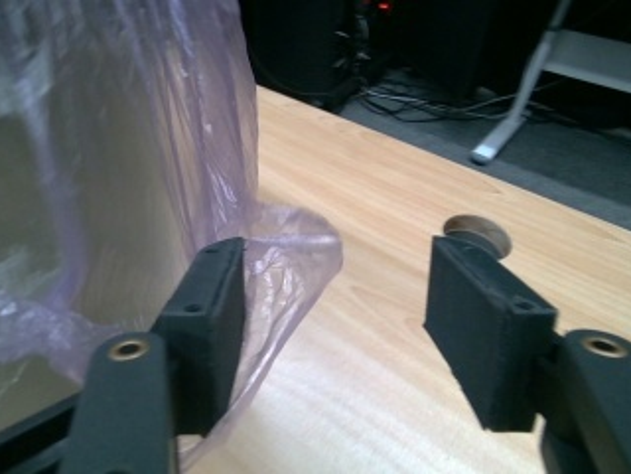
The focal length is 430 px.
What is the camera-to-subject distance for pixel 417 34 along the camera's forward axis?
1.822 meters

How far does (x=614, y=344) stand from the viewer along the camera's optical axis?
65 mm

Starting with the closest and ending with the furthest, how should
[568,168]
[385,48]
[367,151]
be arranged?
1. [367,151]
2. [568,168]
3. [385,48]

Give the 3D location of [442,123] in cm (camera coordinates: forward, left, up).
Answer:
(179.2, -52.5, 47.0)

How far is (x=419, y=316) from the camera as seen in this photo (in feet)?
0.868

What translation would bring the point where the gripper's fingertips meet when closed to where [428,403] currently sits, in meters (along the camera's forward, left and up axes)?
(0.112, -0.054, -0.080)

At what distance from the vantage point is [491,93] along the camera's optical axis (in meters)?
1.871

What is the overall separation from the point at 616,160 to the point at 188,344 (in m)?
2.006

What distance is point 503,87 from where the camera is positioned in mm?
1836

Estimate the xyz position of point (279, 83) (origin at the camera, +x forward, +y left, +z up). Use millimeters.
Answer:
(1650, 142, 591)

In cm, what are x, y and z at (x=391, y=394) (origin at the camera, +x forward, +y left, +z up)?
(22.6, -4.0, -8.2)

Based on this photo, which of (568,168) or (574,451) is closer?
(574,451)

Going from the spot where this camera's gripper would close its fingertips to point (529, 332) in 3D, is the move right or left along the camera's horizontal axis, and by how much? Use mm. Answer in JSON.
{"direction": "right", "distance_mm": 30}

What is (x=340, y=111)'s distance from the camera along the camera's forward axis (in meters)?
1.789

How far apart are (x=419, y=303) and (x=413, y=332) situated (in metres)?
0.023

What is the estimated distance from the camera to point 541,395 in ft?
0.231

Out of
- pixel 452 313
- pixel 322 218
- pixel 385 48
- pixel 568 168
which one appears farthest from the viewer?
pixel 385 48

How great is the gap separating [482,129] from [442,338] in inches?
73.31

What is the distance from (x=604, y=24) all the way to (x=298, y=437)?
1890mm

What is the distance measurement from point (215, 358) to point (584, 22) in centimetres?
195.7

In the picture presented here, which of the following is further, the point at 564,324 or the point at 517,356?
the point at 564,324

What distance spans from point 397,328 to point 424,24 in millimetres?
1806

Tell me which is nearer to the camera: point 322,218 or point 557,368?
point 557,368

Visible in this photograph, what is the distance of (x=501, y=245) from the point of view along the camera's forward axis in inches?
12.52

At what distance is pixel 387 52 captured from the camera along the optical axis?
6.527ft

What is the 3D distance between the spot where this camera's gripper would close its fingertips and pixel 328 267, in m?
0.175

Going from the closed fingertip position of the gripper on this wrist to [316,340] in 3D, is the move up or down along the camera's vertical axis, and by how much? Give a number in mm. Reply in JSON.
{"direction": "down", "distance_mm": 53}
